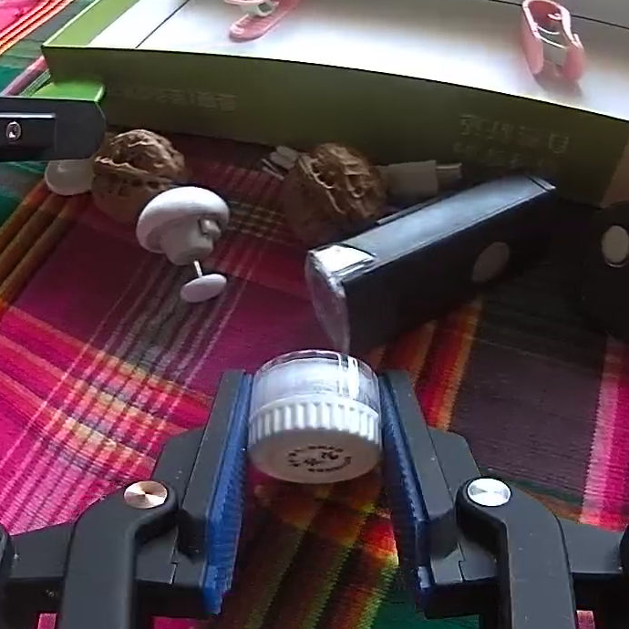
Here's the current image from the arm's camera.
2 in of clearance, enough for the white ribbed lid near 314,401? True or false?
True
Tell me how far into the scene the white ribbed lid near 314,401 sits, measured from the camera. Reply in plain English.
The camera depth at the white ribbed lid near 314,401 is 4 in.
